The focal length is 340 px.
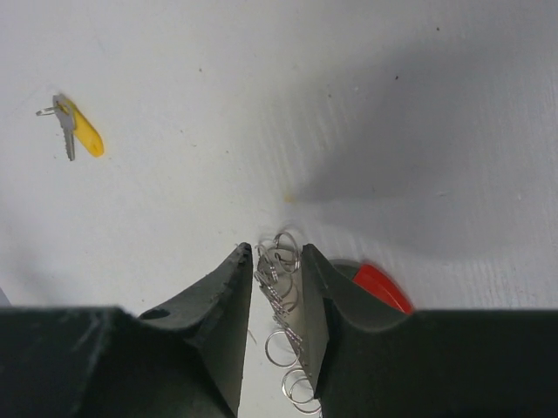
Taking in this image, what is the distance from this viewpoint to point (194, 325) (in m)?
0.062

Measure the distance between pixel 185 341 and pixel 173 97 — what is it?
167 mm

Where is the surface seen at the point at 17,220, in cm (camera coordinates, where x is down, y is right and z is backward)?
(1.1, -31.7, -40.4)

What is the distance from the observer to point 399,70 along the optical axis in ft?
0.396

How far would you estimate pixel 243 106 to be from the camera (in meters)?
0.163

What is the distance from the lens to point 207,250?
22.5 centimetres

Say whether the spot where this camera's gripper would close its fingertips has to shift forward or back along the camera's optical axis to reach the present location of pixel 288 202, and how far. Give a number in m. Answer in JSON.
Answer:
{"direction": "forward", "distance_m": 0.023}

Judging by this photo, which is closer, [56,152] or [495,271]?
[495,271]

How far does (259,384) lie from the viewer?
259mm

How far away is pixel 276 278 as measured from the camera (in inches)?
7.82

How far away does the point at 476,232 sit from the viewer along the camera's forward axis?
129 millimetres

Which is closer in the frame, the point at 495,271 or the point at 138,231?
the point at 495,271

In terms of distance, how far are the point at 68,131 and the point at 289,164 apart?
192mm

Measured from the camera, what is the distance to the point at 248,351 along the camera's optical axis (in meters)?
0.249

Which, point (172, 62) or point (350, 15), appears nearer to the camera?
point (350, 15)

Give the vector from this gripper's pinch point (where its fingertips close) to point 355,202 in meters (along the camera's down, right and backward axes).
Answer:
(-0.022, 0.035, -0.002)

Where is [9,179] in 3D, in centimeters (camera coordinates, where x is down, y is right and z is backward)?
(-3.4, -29.4, -36.4)

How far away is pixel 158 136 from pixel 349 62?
12.6cm

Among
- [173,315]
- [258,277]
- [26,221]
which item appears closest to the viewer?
[173,315]

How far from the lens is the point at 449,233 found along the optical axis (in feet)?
0.442

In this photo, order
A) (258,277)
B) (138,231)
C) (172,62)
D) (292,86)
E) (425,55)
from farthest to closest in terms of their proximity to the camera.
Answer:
(138,231) → (258,277) → (172,62) → (292,86) → (425,55)

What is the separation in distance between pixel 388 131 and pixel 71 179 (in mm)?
270

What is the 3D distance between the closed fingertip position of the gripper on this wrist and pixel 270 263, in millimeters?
49

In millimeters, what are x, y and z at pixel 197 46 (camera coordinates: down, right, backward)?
(-80, -40, -163)

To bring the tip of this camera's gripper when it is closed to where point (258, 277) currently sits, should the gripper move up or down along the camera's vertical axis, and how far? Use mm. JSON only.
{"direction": "down", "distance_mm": 22}

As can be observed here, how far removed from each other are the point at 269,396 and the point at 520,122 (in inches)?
9.55
